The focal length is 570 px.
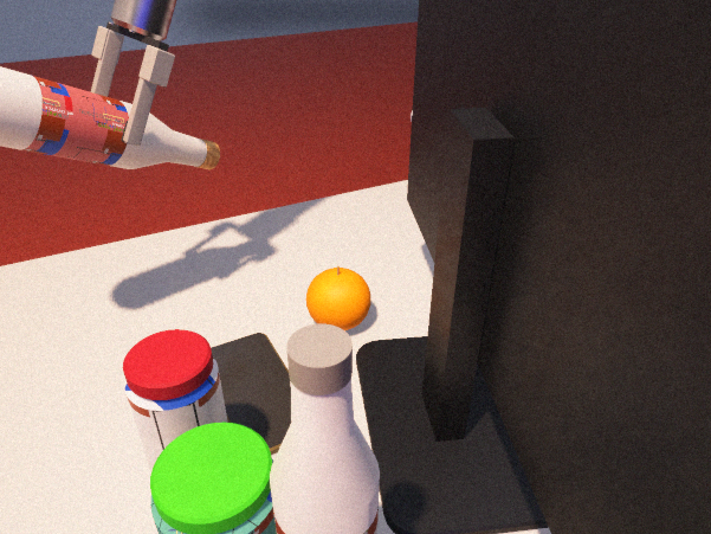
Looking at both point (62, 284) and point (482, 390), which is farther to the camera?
point (62, 284)

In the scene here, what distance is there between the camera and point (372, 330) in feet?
2.053

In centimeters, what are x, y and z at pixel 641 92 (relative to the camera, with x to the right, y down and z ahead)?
(11.0, -6.7, 22.1)

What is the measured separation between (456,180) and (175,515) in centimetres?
26.3

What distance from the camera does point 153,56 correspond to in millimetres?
477

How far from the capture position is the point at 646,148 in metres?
0.220

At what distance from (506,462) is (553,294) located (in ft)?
0.726

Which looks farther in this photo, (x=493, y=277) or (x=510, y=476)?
(x=510, y=476)

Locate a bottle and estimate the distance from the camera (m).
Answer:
(324, 455), 0.279 m

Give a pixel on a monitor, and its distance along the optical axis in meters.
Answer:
[567,274], 0.290 meters

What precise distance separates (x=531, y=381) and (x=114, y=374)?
0.414 m

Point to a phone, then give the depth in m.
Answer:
[256,386], 0.545 m

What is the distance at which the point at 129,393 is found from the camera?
1.277 ft

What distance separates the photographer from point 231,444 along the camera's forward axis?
0.353 m

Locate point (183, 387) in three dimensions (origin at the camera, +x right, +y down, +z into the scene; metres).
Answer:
(-0.113, 0.079, 0.378)

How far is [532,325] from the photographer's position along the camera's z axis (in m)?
0.337

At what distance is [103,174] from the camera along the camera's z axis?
8.068 feet

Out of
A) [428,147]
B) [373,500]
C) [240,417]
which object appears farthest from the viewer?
[428,147]

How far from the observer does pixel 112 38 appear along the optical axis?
1.719ft

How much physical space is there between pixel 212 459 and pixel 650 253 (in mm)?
263
